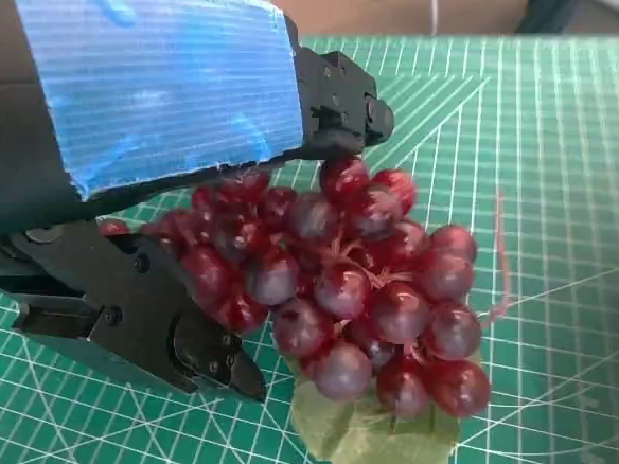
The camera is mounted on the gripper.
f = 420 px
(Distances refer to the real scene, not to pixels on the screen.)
> Distance between the spot at pixel (500, 111) and the spot at pixel (549, 385) please
15.6 cm
> Quick one: depth of the spot at pixel (211, 407)?
16.3 cm
> Distance of the spot at pixel (308, 409) from the lens?
13.8 cm
> I'd like the distance from the camera to the spot at pixel (578, 216).
19.1 cm
> what depth is the spot at pixel (535, 309) at
16.8 cm
> Tell me the distance between the camera and the spot at pixel (500, 111).
24.0 cm
> More than 51 cm between the camera and the spot at pixel (481, 156)? Yes or no?
No
> Please report the distance between the lens and the spot at pixel (549, 385).
15.0 cm
